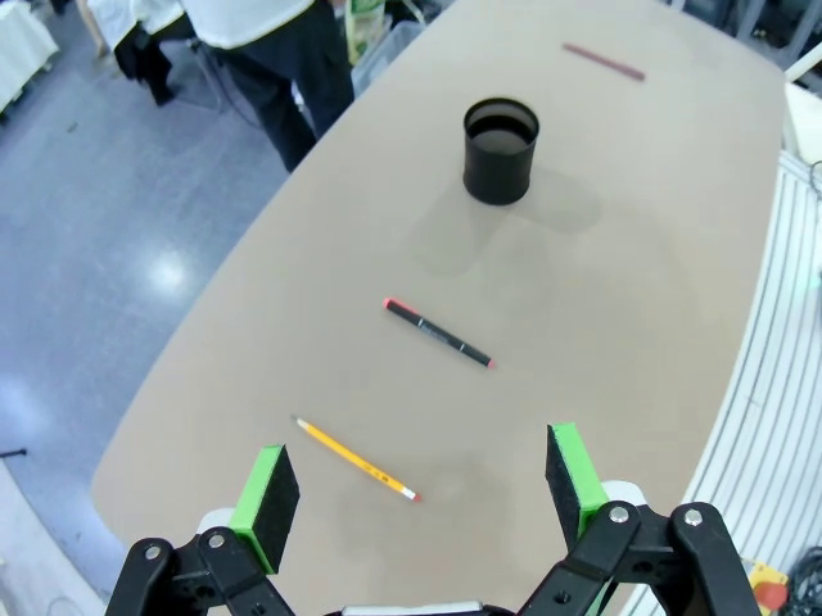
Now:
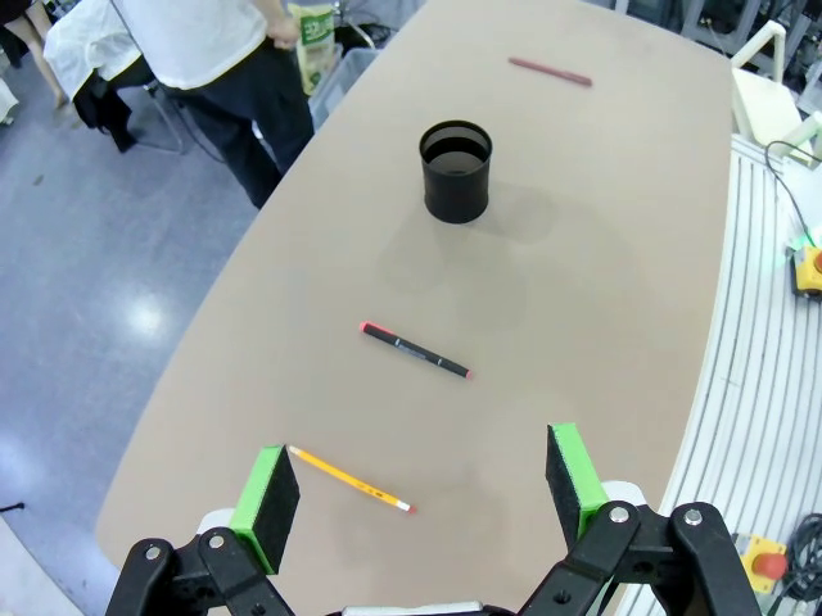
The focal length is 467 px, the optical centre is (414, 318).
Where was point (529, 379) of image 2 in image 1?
[553, 375]
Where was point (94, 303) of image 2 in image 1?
[117, 255]
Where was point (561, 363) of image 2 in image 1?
[587, 362]
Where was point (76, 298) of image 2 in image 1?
[99, 248]
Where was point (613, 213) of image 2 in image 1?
[655, 213]
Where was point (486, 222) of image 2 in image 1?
[524, 207]
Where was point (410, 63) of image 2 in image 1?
[459, 38]
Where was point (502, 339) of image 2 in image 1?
[529, 330]
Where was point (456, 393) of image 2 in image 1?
[474, 381]
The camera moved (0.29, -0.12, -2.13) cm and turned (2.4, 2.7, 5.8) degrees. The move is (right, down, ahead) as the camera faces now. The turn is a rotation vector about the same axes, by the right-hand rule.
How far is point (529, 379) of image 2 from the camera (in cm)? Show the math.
Same point in image 1: (553, 375)
Lens distortion: small
Without the rotation = (553, 375) rotated by (-2.4, -2.7, -5.8) degrees = (536, 381)
Shift in x = 536 - 529 = 7 px, too small to triangulate
Depth: about 50.0 cm
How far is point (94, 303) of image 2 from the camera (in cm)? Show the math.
Same point in image 1: (117, 255)
Lens distortion: too large to triangulate
Depth: about 169.7 cm
